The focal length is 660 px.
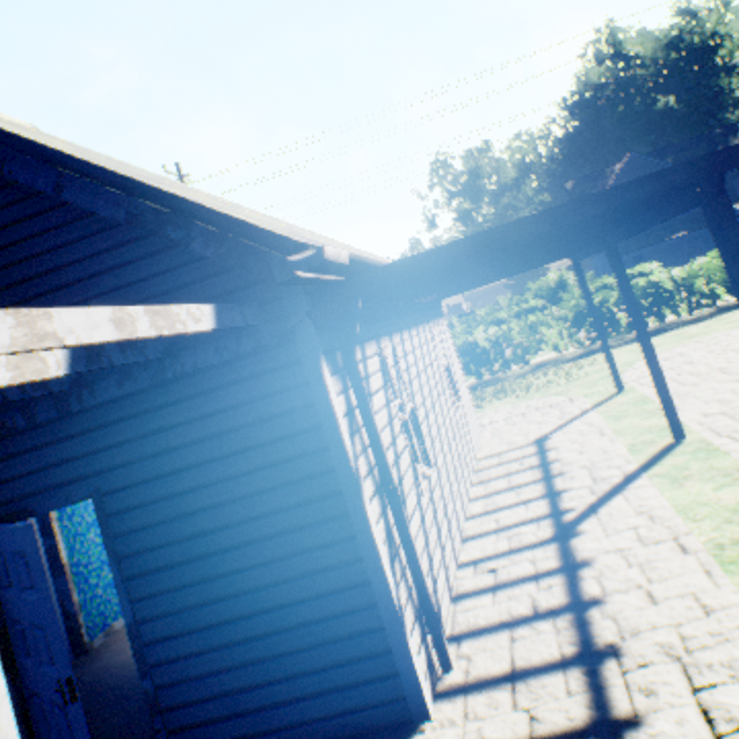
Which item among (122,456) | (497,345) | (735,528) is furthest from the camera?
(497,345)

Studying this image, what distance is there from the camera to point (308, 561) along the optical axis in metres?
5.17

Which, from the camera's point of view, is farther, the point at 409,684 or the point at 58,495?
the point at 58,495

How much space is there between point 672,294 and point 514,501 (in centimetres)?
1550

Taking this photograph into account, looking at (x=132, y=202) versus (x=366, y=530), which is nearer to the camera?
(x=132, y=202)

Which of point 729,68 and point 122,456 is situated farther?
point 729,68

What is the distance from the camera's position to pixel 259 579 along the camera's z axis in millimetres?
5260

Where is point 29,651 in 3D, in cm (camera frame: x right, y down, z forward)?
(-250, 203, 543)

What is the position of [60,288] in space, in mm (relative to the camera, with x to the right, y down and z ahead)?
(-2453, -683, 5354)

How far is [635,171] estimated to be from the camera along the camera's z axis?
54.5m

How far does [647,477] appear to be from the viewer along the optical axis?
27.1 ft

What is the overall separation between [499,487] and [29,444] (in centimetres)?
662

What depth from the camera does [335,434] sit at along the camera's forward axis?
500 cm

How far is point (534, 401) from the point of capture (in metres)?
16.3

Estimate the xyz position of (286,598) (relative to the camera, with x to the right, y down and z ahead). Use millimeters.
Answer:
(-592, 1637, 5233)

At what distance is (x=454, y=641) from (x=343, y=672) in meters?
1.27

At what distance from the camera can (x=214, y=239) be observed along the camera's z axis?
4.61 metres

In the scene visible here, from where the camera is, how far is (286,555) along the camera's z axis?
5.20 meters

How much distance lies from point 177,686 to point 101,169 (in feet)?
12.8

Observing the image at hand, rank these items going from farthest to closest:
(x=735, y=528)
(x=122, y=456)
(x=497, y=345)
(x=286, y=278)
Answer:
(x=497, y=345) → (x=735, y=528) → (x=122, y=456) → (x=286, y=278)

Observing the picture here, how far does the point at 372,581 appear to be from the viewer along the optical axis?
507 centimetres

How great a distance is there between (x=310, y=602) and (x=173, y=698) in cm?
132

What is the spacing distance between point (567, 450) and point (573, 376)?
7.73m
